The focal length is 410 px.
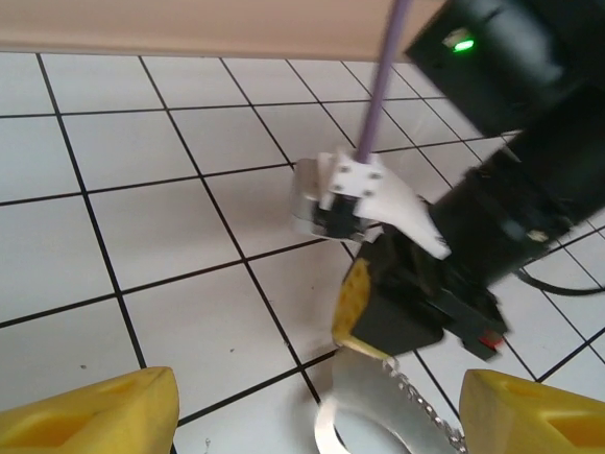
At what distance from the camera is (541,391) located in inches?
2.95

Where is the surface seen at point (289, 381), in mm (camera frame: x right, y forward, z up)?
(-9, 291, -110)

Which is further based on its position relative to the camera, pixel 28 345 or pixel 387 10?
pixel 387 10

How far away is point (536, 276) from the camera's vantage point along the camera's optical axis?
0.456 m

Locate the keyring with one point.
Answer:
(387, 403)

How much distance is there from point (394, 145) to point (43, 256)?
1.335ft

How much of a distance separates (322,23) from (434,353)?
0.508m

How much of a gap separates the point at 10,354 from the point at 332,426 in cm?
20.8

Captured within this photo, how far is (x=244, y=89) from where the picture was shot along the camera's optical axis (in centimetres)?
50.9

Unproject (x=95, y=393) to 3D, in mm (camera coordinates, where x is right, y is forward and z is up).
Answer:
(-39, 77, -31)

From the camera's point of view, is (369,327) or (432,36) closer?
(432,36)

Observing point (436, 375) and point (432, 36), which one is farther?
point (436, 375)

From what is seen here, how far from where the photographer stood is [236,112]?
0.474 meters

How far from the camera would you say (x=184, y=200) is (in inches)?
14.47

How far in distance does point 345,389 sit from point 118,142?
0.975 feet

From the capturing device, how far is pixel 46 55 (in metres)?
0.434

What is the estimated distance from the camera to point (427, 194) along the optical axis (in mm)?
488

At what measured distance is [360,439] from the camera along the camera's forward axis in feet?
0.917
